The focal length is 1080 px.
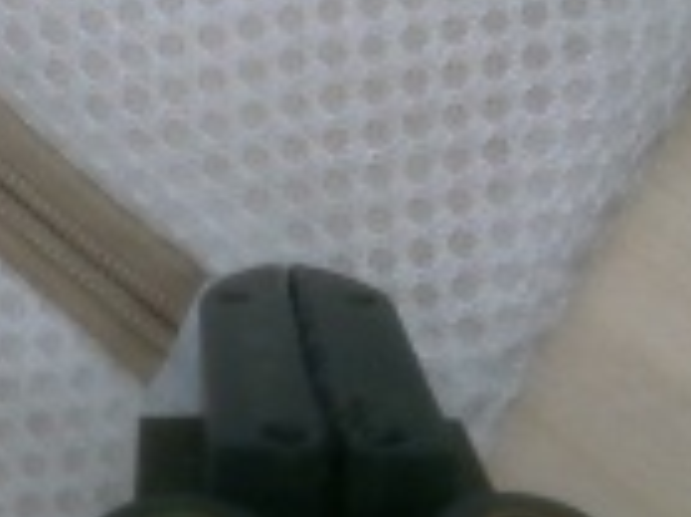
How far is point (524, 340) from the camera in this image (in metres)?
0.10

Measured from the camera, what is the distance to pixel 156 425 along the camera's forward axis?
0.08 m

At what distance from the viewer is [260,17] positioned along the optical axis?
0.325ft

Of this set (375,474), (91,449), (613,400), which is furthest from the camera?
(613,400)

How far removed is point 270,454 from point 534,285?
0.04 m

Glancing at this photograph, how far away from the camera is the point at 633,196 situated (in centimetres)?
11.3

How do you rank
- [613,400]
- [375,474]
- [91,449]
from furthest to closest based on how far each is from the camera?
1. [613,400]
2. [91,449]
3. [375,474]

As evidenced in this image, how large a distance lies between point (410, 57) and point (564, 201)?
19mm

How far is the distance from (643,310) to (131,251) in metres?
0.05

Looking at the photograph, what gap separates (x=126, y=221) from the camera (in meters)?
0.10

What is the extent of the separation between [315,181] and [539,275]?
2.1 centimetres

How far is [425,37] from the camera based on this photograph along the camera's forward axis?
0.328ft

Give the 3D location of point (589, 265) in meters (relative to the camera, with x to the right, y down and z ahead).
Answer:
(0.021, 0.001, 0.102)

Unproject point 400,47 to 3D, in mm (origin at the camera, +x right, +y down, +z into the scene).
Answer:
(5, -19, 100)

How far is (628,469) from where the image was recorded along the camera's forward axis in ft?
0.38

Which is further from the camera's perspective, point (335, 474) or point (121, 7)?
point (121, 7)

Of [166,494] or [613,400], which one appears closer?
[166,494]

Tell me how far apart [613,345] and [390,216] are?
0.103 feet

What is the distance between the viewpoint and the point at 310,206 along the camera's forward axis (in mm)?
98

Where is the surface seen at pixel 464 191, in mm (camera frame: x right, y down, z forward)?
(10, -6, 98)

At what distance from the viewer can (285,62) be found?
0.10 m
